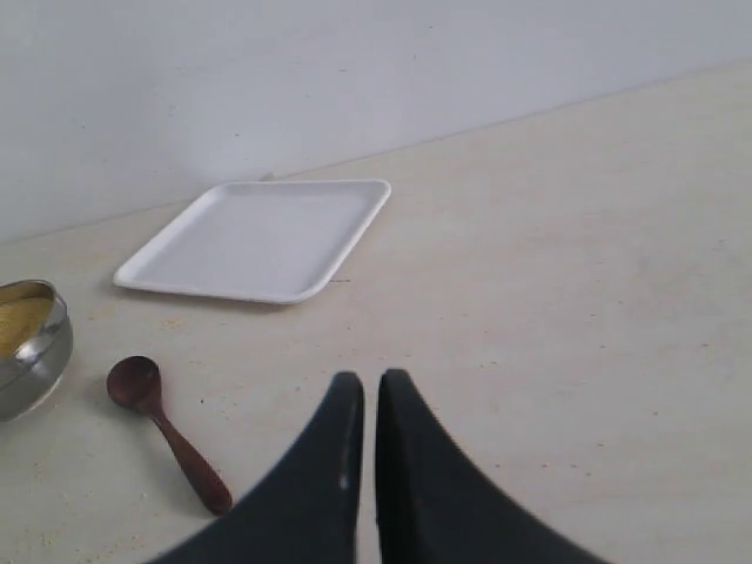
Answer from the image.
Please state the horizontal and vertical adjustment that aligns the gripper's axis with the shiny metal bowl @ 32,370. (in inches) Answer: left: 10.1 inches; down: 6.5 inches
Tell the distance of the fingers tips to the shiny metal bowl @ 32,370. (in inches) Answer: 16.7 inches
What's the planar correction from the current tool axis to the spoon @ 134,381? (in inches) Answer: left: 7.1 inches; down: 6.9 inches
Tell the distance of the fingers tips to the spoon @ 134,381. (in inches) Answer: 15.1 inches
